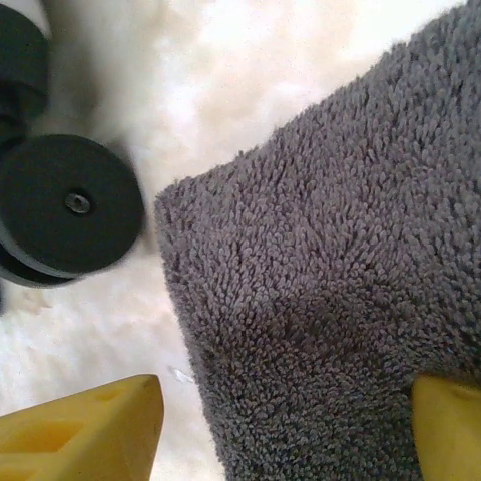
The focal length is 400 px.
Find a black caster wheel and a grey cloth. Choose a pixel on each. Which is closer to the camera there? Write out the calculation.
Black caster wheel: pixel (66, 210), depth ≈ 15.0 cm
Grey cloth: pixel (413, 229), depth ≈ 9.4 cm
Compare the depths: 9.4 < 15.0
Closer to the camera: grey cloth
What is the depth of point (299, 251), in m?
0.111
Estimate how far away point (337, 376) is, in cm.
11.1
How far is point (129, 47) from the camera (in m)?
0.165
